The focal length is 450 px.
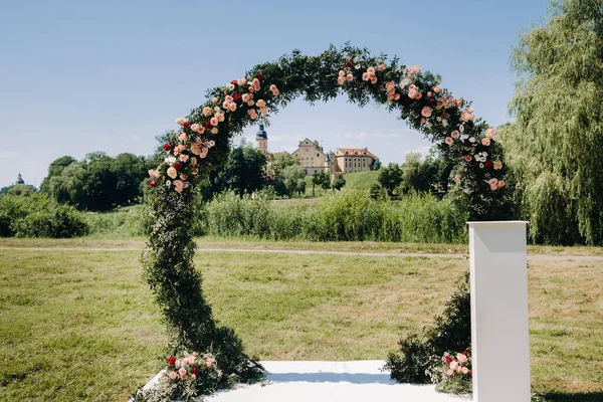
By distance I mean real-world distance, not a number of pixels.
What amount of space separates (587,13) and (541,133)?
3709 millimetres

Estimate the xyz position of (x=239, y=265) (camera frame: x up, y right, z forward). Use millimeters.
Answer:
(-1407, -1342, 9805)

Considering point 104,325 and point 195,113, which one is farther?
point 104,325

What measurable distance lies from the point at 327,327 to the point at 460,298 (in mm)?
2422

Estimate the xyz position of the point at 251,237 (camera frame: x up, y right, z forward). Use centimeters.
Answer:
(-111, -150, 1361)

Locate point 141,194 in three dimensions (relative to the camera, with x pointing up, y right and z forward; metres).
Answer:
(0.73, -18.02, 50.78)

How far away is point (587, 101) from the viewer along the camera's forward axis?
38.5 feet

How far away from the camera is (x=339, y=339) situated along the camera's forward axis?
19.5 feet

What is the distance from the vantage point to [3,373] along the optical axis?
484 cm

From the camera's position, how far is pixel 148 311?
7.32 m

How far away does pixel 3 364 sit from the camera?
16.7 ft

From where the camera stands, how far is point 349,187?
14.9m

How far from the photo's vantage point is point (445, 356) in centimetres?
421

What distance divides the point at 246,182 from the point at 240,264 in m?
41.2

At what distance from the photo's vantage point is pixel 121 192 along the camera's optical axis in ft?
183

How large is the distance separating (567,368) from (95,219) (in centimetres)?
1605

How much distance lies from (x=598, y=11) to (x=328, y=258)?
33.9ft

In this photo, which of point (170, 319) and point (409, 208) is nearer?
point (170, 319)

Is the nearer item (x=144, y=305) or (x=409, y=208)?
(x=144, y=305)

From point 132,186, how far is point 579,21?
52.1 m

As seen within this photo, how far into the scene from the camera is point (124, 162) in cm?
5784

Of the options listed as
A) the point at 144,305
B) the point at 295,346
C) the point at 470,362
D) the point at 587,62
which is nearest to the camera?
the point at 470,362

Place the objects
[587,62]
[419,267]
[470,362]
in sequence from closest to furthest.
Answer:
[470,362], [419,267], [587,62]
